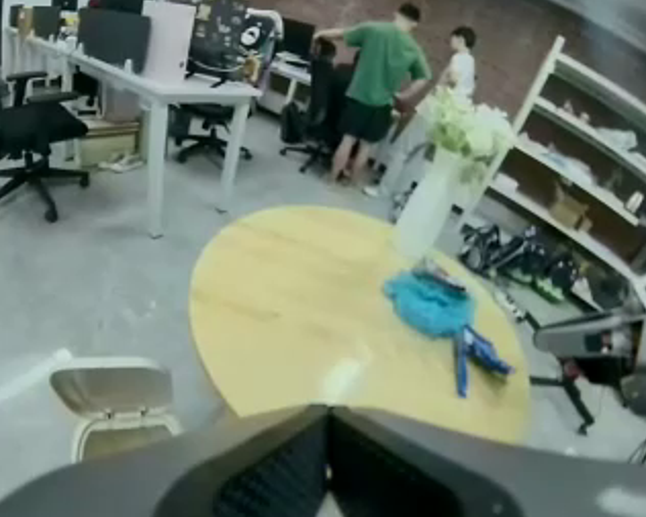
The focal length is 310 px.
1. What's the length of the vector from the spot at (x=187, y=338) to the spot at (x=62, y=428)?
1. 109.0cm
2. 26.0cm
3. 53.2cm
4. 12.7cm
3
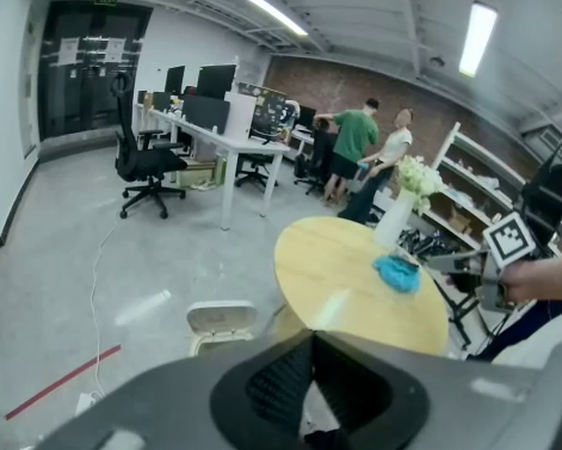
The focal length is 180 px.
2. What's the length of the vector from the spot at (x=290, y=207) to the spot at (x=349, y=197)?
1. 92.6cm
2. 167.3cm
2
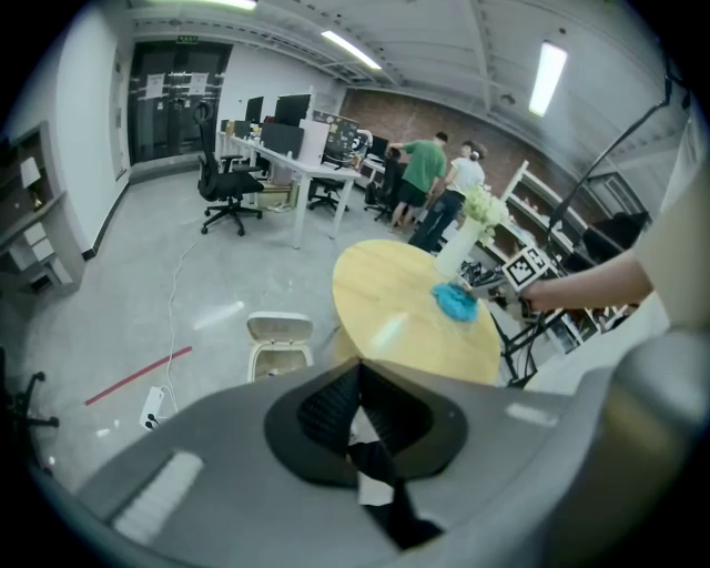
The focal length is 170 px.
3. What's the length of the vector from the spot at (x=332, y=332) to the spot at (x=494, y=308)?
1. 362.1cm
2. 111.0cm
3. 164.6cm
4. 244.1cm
4
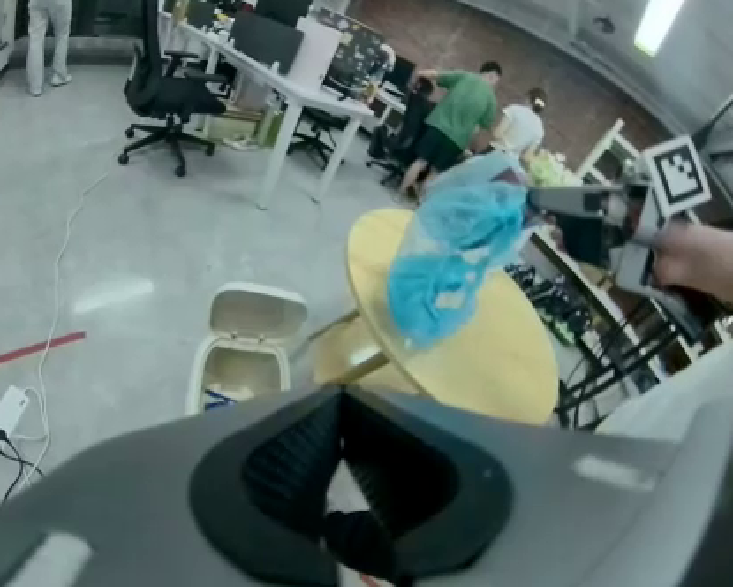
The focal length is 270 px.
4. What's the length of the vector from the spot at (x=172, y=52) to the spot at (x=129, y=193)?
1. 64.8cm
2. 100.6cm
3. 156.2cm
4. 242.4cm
2
